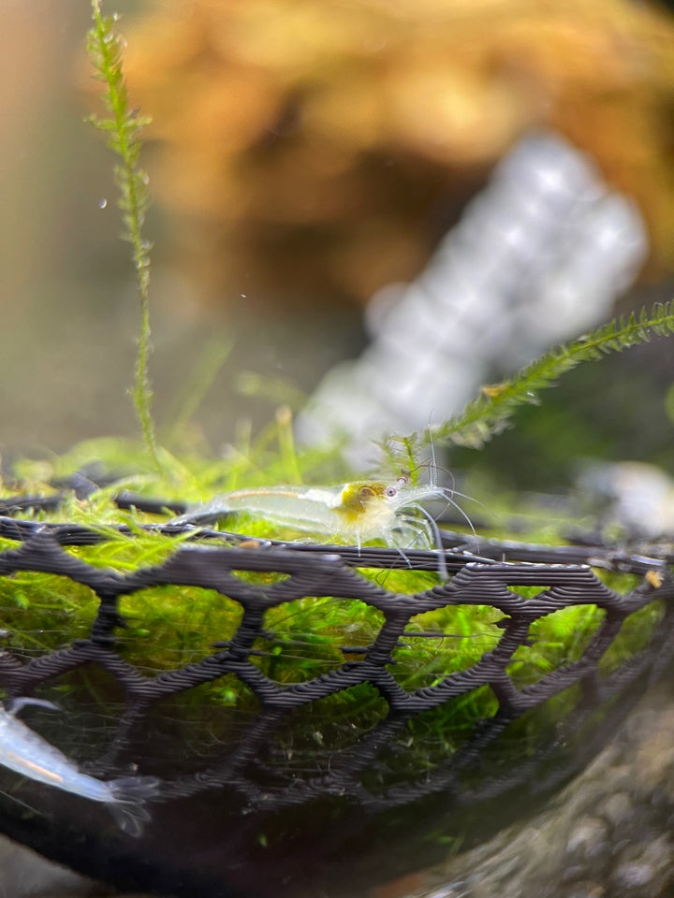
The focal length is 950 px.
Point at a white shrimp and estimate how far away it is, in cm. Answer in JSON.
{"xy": [340, 510], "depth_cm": 7.0}
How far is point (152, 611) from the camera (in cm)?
6.0
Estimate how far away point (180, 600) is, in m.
0.060
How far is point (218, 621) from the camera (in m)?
0.061
